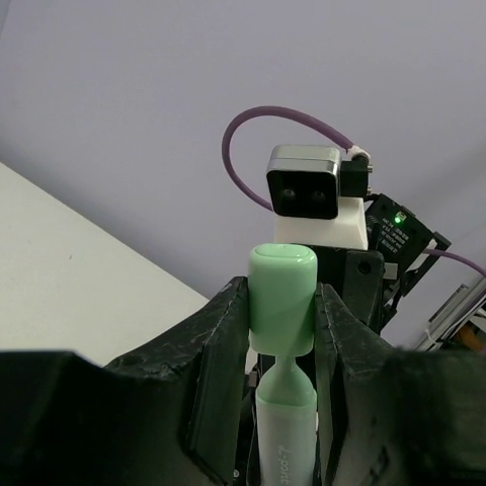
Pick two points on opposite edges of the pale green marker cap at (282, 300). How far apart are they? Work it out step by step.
Physical size: about 3.9 cm
Endpoints: (282, 244), (282, 355)
Size in the image = 355 - 244 = 111 px
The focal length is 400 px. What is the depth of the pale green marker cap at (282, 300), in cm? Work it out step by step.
Depth = focal length * physical size / size in the image = 400 * 3.9 / 111 = 14.1 cm
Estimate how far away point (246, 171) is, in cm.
74.0
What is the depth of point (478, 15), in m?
0.601
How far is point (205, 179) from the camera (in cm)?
75.7
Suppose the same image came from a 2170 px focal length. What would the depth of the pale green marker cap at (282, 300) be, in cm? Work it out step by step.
Depth = focal length * physical size / size in the image = 2170 * 3.9 / 111 = 76.2 cm
